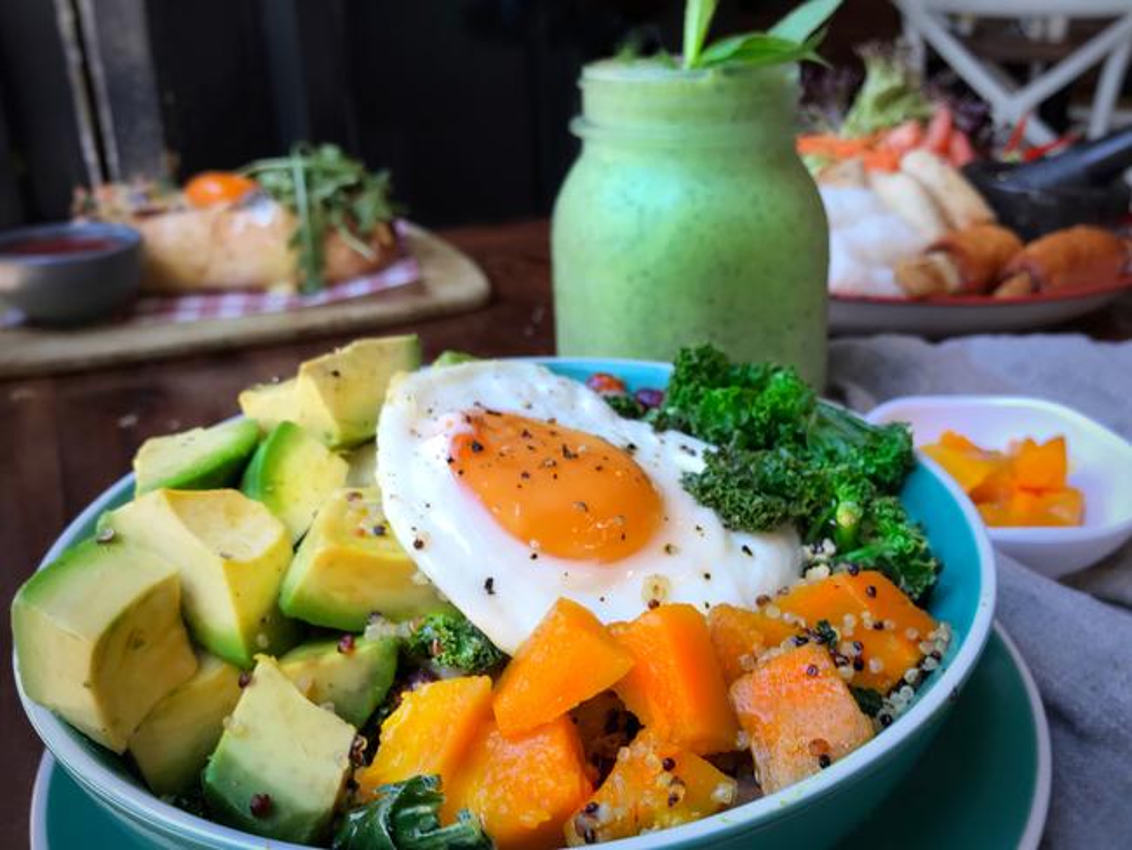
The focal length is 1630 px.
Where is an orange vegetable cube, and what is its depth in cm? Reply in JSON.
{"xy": [855, 622], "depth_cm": 32.6}
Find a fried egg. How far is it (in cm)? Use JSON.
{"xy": [556, 504], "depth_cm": 34.5}
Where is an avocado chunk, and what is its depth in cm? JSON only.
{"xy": [101, 636], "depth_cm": 30.1}
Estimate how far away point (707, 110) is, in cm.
44.2
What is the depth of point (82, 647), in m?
0.299
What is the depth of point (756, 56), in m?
0.435
